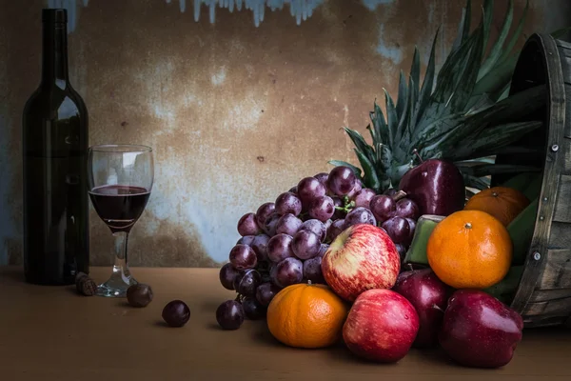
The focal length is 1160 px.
| spatial distance the wine glass near x=120, y=200 to the wooden barrel near x=557, y=185 | 46 centimetres. |
| the wooden barrel near x=557, y=185 z-depth | 100 centimetres. |
| 3D distance between the dark wine bottle near x=54, y=167 and the orange fruit with stem near x=470, y=250 | 47 centimetres. |
| distance from camera to the dark wine bottle near x=54, y=167 | 125 centimetres. |
| distance camera to the wine glass near x=120, y=200 | 121 centimetres. |
